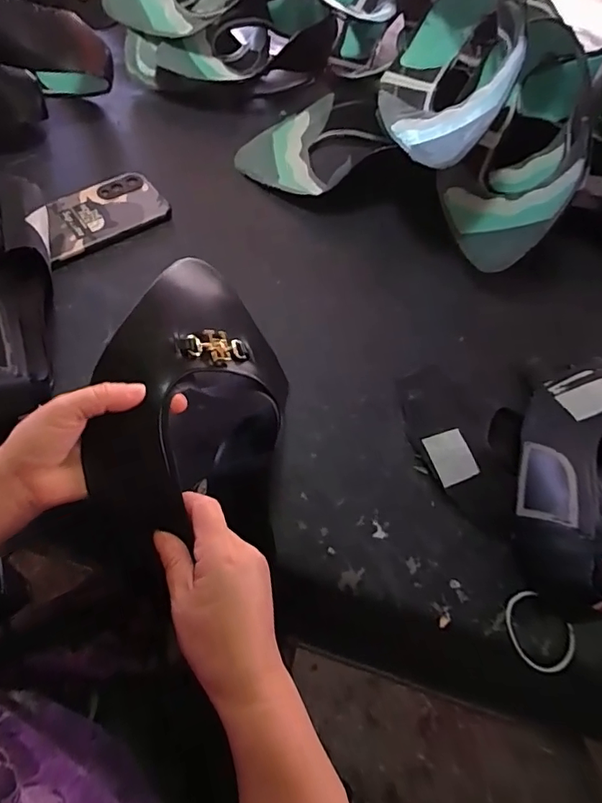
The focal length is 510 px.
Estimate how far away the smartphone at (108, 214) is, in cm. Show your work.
Edges: (47, 247), (165, 198)
Actual size parallel to the image plane ≈ 13.5 cm
Apparent size = √((165 - 47)² + (247 - 198)²) = 128 px
Depth = focal length × actual size / apparent size = 510 × 13.5 / 128 = 53.8 cm
